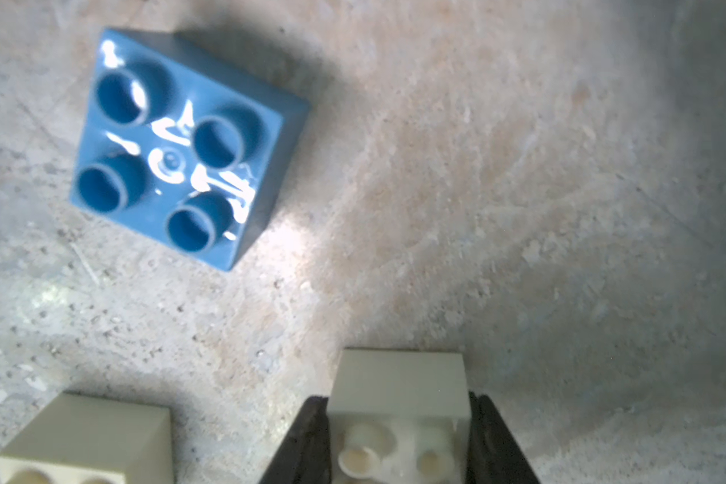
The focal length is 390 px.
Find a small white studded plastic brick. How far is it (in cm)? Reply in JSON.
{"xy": [399, 401], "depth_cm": 8.4}
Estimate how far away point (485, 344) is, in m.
0.101
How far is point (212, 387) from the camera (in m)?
0.107
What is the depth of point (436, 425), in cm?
8.2
